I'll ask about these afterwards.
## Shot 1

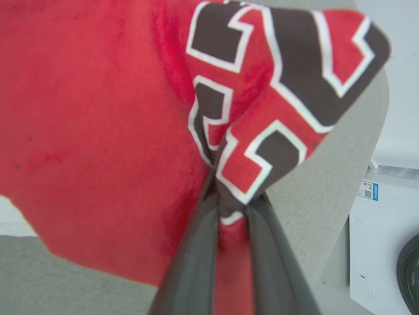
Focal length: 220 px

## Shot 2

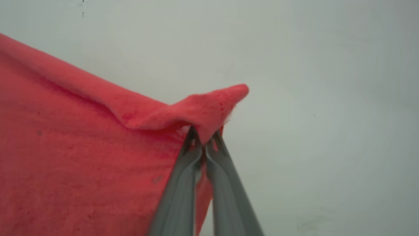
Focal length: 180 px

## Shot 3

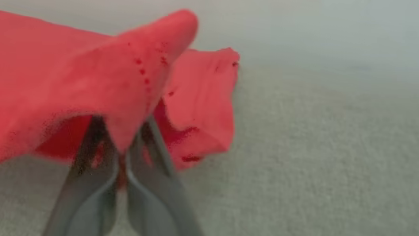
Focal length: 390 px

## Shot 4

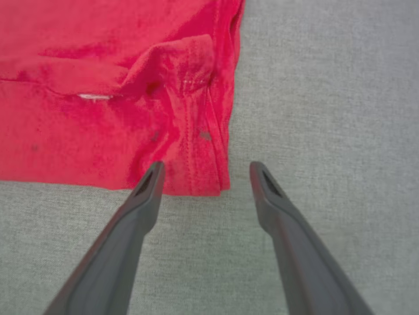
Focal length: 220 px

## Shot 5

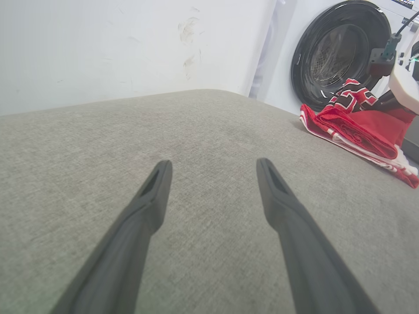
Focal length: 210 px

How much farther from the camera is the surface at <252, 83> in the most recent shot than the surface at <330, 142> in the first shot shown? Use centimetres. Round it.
89
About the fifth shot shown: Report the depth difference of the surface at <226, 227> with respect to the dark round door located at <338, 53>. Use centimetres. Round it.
-78
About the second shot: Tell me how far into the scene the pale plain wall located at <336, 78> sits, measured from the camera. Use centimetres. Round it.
39
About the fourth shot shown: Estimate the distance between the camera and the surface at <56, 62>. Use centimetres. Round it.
12
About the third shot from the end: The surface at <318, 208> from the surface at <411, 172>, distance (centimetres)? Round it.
7
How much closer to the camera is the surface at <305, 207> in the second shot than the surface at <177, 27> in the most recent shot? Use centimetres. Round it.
12
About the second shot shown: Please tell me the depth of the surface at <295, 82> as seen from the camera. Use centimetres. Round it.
40
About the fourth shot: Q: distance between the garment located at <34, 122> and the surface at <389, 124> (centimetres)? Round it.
25
